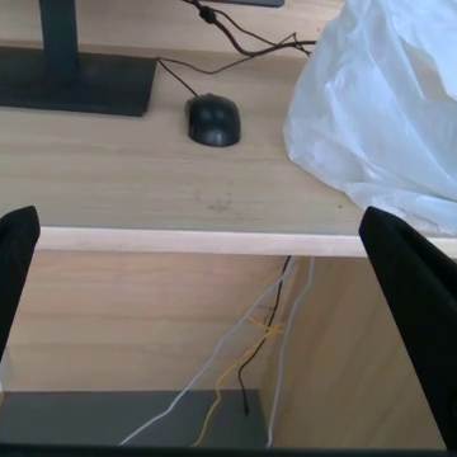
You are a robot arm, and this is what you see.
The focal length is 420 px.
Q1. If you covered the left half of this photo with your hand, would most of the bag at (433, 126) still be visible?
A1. yes

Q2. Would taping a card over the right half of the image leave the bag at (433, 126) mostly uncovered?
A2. no

